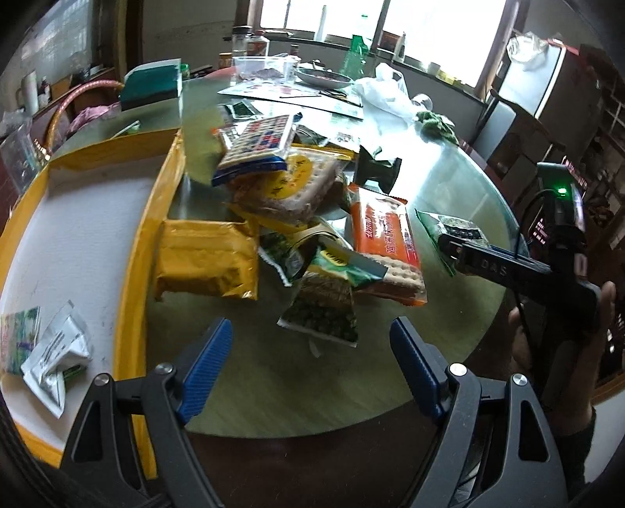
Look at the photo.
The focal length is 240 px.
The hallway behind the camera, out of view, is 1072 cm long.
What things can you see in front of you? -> I can see a glass table with packaged foods, a yellow-rimmed white tray, a plastic bag, a green bottle, a bowl and another gripper held in a hand.
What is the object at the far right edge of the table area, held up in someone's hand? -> A black hand-held gripper device
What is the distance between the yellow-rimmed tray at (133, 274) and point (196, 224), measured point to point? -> 2.2 inches
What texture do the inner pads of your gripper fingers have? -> Ridged
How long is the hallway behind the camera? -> 1072 cm
